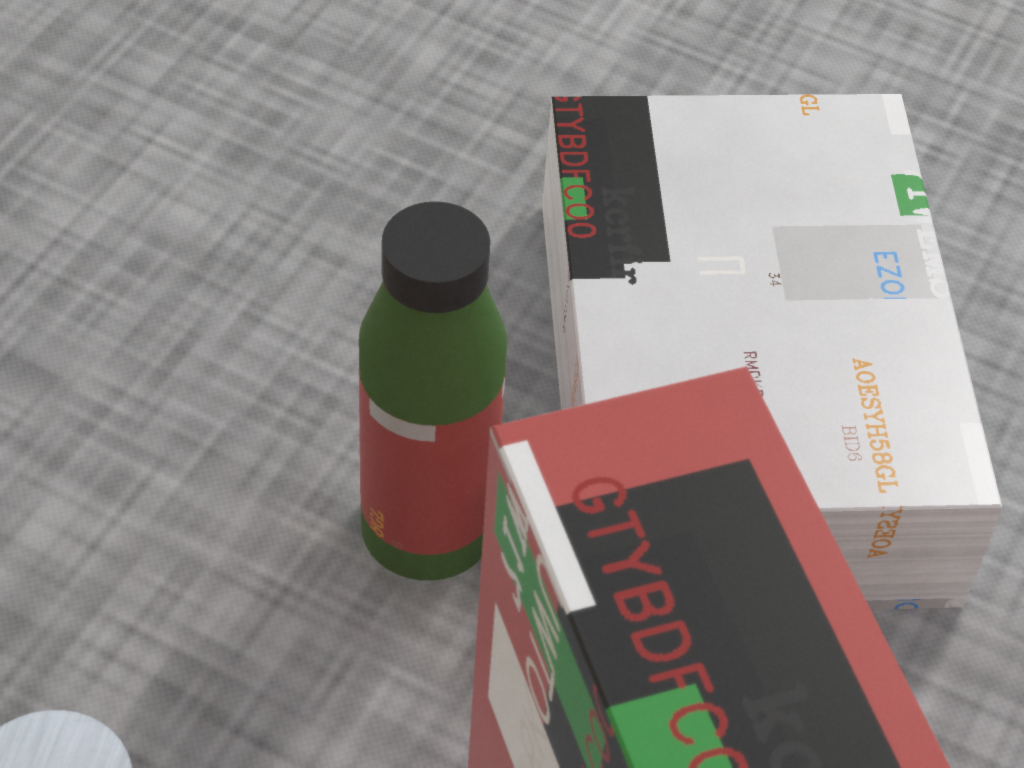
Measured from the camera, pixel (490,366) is 24.3 in away.
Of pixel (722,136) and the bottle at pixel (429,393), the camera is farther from pixel (722,136).
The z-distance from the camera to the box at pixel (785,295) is 27.3 in.
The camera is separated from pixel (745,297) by 27.3 in.
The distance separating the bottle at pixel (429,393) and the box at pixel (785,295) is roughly 5.6 in.
